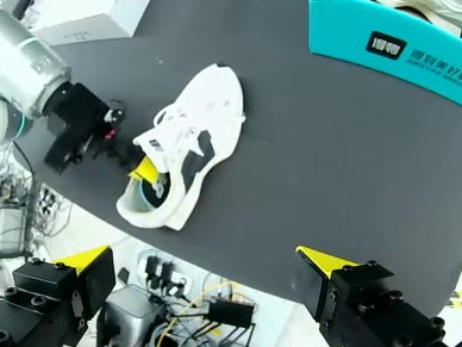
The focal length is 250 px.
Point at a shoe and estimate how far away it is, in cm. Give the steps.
Location: (194, 134)
Edge pixels: (131, 223), (233, 72)
Apparent size = √((233 − 131)² + (223 − 72)²) = 182 px
True size ≈ 28.0 cm
Depth = focal length × true size ÷ apparent size = 250 × 28.0 ÷ 182 = 38.5 cm
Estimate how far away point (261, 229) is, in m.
0.38
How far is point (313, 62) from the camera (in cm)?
38.7
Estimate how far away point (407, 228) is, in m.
0.30
